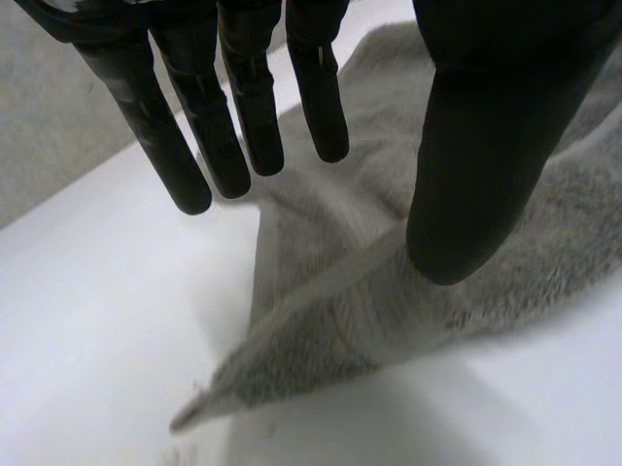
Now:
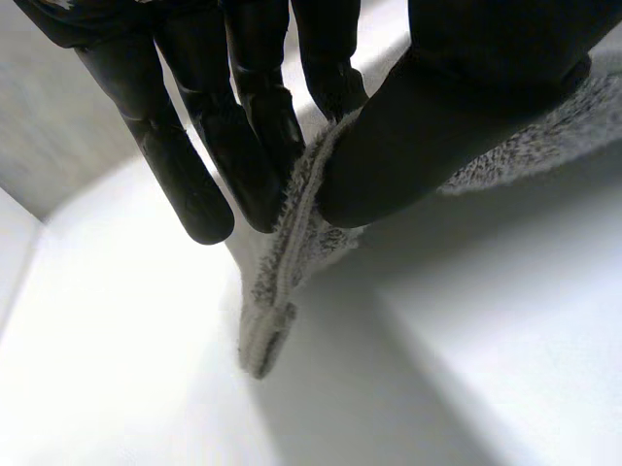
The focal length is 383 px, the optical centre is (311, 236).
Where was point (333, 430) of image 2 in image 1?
out of view
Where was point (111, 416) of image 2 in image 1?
out of view
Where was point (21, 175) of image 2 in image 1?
out of view
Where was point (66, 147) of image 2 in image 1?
out of view
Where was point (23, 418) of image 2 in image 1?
out of view
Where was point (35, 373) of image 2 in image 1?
out of view
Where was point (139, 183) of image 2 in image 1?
[51, 228]
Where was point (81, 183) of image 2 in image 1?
out of view
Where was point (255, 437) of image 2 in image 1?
out of view
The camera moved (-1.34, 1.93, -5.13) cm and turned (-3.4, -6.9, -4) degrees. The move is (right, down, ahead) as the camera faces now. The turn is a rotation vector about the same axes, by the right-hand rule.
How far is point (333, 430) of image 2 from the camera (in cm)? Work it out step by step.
In image 1: out of view, so can't triangulate
Estimated depth ≈ 21.9 cm
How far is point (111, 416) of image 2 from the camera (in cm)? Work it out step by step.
In image 1: out of view, so can't triangulate
Estimated depth ≈ 29.5 cm
